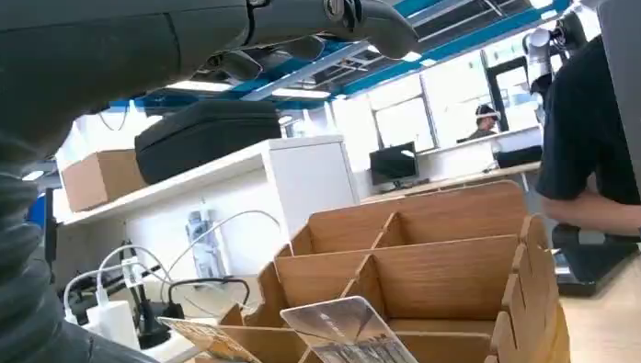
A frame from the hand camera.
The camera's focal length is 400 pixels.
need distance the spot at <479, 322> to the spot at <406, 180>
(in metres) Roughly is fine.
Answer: About 2.93 m.
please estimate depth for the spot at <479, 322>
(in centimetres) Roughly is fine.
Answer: About 25 cm.
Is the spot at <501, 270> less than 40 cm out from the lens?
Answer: Yes.
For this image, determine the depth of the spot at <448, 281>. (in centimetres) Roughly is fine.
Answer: About 25 cm.
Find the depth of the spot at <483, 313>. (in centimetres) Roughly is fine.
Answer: About 24 cm.
